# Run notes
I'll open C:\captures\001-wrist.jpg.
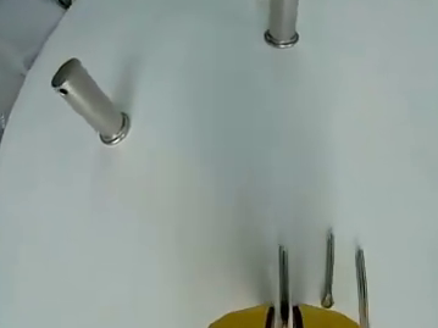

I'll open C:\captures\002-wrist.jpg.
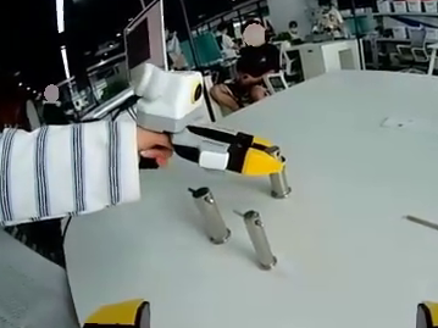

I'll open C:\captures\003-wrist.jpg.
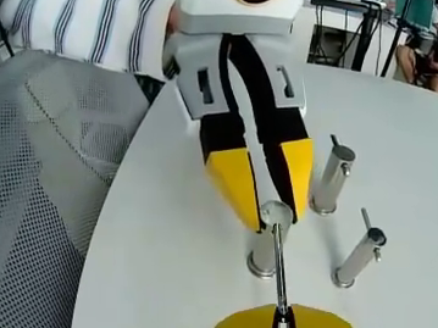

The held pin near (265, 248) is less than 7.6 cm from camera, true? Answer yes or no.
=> No
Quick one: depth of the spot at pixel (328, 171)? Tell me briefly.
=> 19.1 cm.
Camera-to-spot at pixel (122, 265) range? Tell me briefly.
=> About 18.4 cm.
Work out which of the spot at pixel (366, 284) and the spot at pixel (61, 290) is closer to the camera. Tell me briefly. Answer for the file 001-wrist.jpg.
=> the spot at pixel (366, 284)
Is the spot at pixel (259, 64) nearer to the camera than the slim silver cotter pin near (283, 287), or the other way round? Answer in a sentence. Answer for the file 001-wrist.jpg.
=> The closer one is the slim silver cotter pin near (283, 287).
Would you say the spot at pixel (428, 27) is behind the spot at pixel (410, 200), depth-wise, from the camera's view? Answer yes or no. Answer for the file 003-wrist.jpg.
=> Yes
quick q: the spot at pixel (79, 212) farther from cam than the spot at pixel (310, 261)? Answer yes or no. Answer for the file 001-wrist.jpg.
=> Yes
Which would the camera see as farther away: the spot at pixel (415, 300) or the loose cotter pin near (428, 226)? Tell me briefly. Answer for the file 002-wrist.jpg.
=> I think the loose cotter pin near (428, 226).
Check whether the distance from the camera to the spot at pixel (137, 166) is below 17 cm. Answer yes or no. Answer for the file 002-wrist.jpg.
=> No
